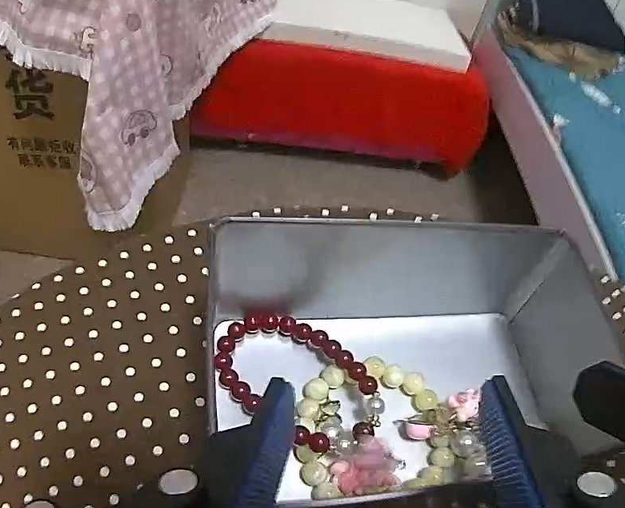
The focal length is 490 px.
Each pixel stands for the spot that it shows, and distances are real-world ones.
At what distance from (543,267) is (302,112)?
43.23 inches

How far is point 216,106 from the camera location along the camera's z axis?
1204 mm

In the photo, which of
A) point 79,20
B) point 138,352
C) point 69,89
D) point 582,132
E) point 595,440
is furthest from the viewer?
point 582,132

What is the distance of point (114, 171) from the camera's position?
0.656 m

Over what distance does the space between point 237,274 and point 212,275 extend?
3.3 centimetres

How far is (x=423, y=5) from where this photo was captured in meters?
1.335

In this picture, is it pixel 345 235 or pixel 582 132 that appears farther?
pixel 582 132

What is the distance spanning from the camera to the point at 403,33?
1155 mm

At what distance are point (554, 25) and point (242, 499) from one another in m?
1.335

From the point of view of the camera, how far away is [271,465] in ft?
0.300

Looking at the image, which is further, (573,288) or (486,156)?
(486,156)

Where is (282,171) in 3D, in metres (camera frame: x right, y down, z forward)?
(-0.083, -0.222, 1.338)

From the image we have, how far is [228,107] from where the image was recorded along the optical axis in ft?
3.965

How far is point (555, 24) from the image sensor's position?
1070 millimetres

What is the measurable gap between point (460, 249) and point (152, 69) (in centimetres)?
60.5

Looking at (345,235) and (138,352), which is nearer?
(345,235)

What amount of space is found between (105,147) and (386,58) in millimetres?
759

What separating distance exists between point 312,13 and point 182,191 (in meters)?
0.555

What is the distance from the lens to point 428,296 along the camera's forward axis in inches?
8.44

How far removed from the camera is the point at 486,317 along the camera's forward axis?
0.234m

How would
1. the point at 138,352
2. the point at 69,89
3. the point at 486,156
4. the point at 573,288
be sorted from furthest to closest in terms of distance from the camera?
the point at 486,156 > the point at 69,89 > the point at 138,352 > the point at 573,288

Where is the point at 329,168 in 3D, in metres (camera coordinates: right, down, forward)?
(0.044, -0.238, 1.373)

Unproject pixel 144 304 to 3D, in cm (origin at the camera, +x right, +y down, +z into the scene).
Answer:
(-7.8, 2.2, 21.9)
